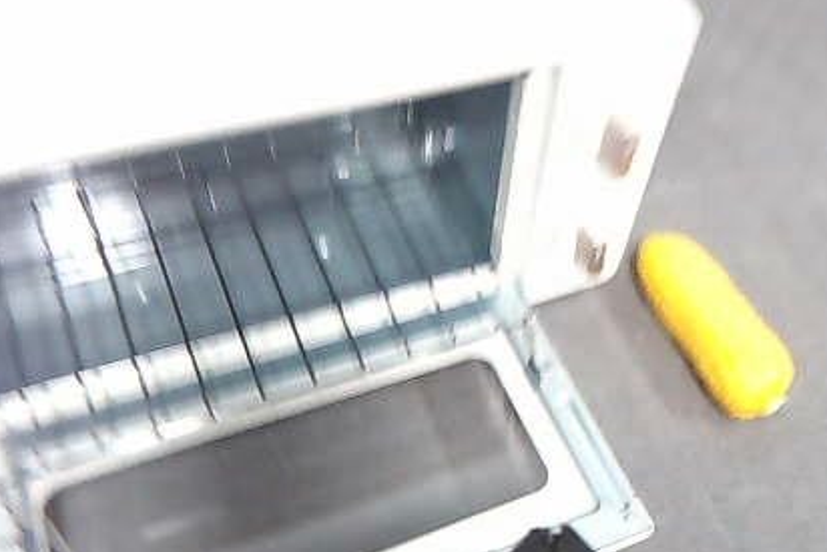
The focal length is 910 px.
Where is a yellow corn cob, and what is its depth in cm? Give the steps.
Location: (739, 356)
Opposite edges: (679, 345), (747, 299)
Size in the image = √((747 - 679)² + (345 - 299)²) = 82 px
Real size ≈ 4.8 cm
Depth = focal length × real size / size in the image = 910 × 4.8 / 82 = 53.3 cm
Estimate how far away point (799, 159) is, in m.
0.65
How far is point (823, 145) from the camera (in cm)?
66.2
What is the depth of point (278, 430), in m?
0.49
